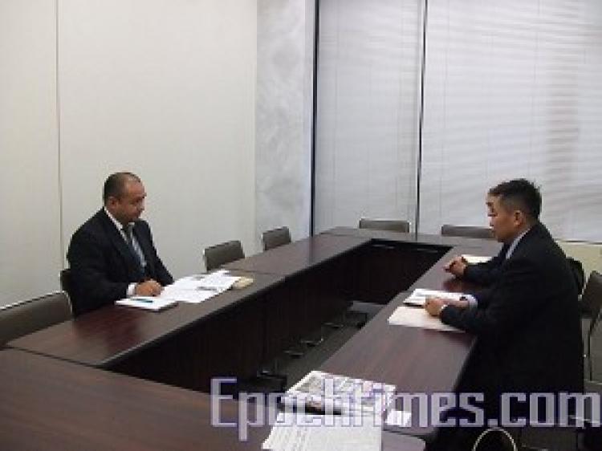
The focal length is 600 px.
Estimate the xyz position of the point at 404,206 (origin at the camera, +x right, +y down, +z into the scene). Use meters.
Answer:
(1.05, -0.19, 6.07)

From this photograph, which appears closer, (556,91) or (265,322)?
(265,322)

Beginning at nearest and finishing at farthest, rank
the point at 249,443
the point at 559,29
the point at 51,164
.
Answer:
the point at 249,443 → the point at 51,164 → the point at 559,29

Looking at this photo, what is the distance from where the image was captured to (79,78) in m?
4.26

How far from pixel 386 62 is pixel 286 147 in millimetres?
1316

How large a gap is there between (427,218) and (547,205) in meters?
1.11

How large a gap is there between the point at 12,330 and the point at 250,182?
3864mm

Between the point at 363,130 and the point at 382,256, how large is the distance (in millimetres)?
1902

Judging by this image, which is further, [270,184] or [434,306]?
[270,184]

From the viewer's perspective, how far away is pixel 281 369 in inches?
158

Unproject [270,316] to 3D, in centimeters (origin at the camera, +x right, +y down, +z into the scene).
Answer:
(-18, 52, 343)

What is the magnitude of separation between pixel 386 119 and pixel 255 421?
4836 mm

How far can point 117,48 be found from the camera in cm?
454

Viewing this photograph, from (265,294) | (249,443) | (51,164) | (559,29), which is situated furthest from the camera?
(559,29)

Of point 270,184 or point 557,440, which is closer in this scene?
point 557,440

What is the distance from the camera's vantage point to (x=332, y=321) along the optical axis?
16.0 ft

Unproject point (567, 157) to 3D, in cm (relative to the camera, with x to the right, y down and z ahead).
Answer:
(242, -61, 542)

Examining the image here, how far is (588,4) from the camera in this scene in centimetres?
519

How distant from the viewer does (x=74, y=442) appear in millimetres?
1428

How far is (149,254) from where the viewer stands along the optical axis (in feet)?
11.1

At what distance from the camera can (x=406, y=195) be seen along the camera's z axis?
6047 mm

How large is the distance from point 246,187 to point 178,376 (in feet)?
11.6

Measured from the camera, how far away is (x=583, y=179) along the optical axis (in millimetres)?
5371
